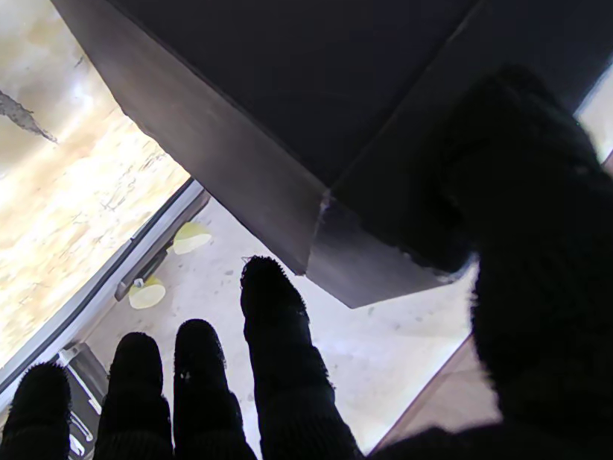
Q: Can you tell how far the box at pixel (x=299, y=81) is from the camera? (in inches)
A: 3.5in.
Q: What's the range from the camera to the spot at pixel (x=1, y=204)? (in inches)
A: 8.0in.
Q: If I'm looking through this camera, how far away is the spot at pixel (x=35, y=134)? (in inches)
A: 7.3in.
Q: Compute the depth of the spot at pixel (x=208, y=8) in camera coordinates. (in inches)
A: 3.5in.
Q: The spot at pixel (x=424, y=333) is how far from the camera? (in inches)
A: 16.9in.
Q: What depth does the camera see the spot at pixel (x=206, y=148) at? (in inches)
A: 5.6in.
